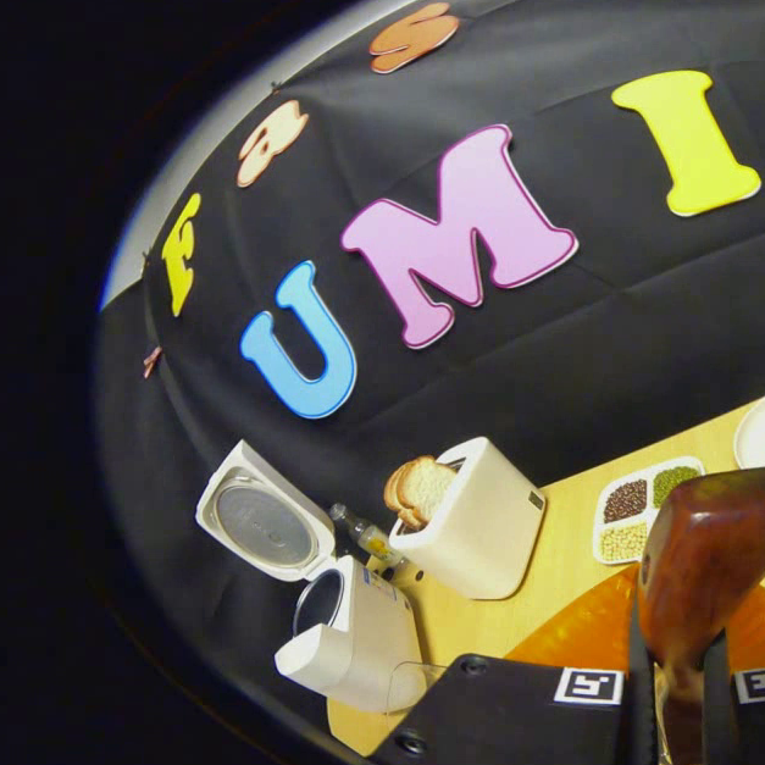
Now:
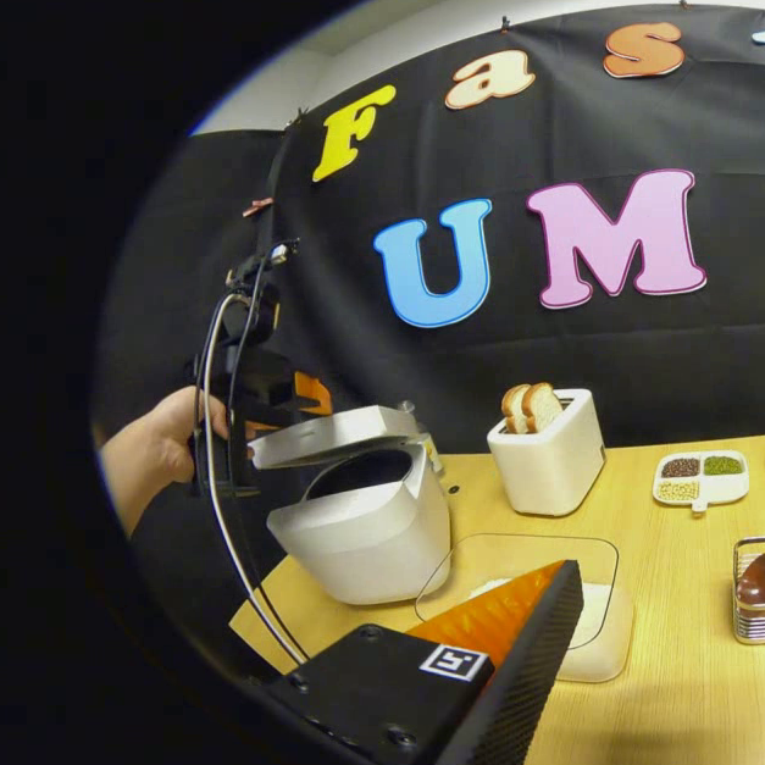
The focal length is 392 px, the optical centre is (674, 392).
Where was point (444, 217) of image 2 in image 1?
[280, 298]
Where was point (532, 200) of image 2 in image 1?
[346, 239]
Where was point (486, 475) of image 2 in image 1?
hidden
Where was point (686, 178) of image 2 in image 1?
[499, 133]
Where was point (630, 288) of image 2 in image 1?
[491, 289]
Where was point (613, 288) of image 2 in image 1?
[472, 297]
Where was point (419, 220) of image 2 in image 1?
[263, 312]
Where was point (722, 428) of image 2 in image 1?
[685, 407]
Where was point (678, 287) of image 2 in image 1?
[547, 263]
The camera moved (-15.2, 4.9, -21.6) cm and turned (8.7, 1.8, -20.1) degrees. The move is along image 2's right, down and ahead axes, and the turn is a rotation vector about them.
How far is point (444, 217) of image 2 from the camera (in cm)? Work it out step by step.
Match in image 1: (280, 298)
Lens distortion: too large to triangulate
Depth by eye ~ 69.4 cm
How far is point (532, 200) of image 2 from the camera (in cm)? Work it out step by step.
Match in image 1: (346, 239)
Lens distortion: too large to triangulate
Depth by eye ~ 70.8 cm
